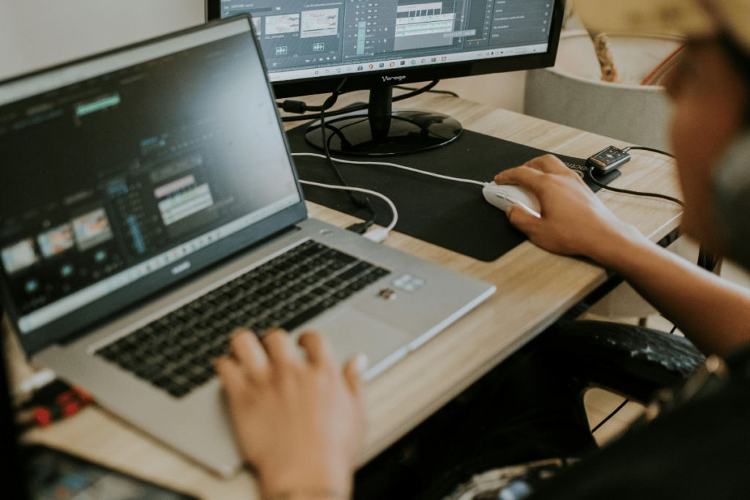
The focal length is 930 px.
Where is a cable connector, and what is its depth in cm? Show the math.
Pixel: (608, 159)
Opposite edges: (586, 165), (628, 154)
Span in the image = sqrt((628 - 586)**2 + (165 - 154)**2) = 43 px
True span ~ 5.5 cm
Distance = focal length * true span / span in the image = 930 * 5.5 / 43 = 119.0 cm
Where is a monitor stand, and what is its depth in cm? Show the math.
Pixel: (384, 129)
Opposite edges: (306, 132), (461, 127)
Span in the image = sqrt((461 - 306)**2 + (132 - 127)**2) = 155 px
True span ~ 21.3 cm
Distance = focal length * true span / span in the image = 930 * 21.3 / 155 = 127.8 cm
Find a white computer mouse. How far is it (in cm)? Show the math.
Pixel: (510, 197)
Opposite edges: (481, 189), (538, 205)
Span in the image = sqrt((538 - 481)**2 + (205 - 189)**2) = 59 px
True span ~ 6.8 cm
Distance = focal length * true span / span in the image = 930 * 6.8 / 59 = 107.2 cm
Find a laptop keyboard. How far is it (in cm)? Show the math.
Pixel: (240, 306)
Opposite edges: (125, 369), (381, 268)
Span in the image = sqrt((381 - 125)**2 + (369 - 268)**2) = 275 px
True span ~ 26.2 cm
Distance = focal length * true span / span in the image = 930 * 26.2 / 275 = 88.6 cm
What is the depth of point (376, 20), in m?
1.183
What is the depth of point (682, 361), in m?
0.998
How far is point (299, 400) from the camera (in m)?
0.792
